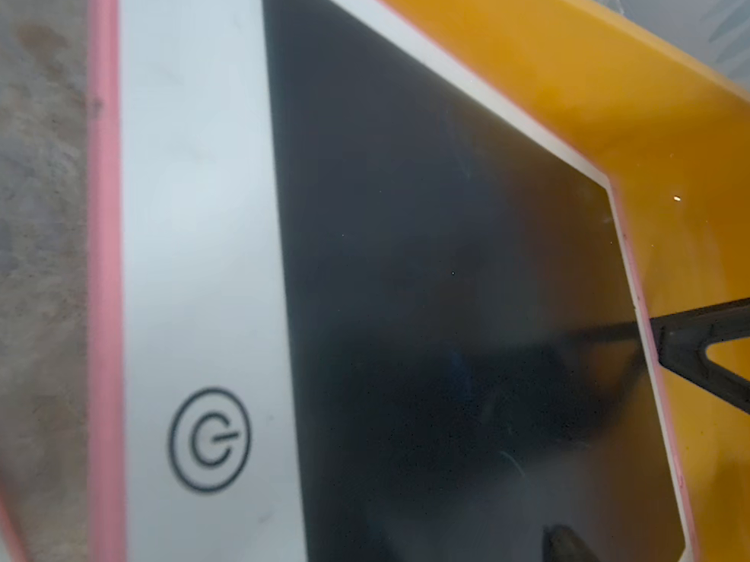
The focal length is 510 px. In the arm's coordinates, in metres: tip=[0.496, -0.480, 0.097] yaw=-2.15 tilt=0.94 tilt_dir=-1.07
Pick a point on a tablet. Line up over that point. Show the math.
Tablet: pixel (368, 397)
Where the gripper would land: (380, 548)
Gap right in the picture: about -0.009 m
Gap up in the picture: about 0.024 m
Picture right, in the arm's axes = (cos(yaw), sin(yaw)) = (cos(-2.15), sin(-2.15)) = (-0.547, -0.837)
Picture up, in the arm's axes = (-sin(yaw), cos(yaw)) = (0.837, -0.547)
Move = gap right * picture right + gap up * picture up = -0.009 * (-0.547, -0.837) + 0.024 * (0.837, -0.547) = (0.025, -0.006) m
Target = tip + move = (0.496, -0.480) + (0.025, -0.006) = (0.521, -0.486) m
Distance to move = sqrt(0.025^2 + (-0.006)^2) = 0.026 m
Lined up before the move (within 0.02 m)? 0.026 >= 0.02, so no
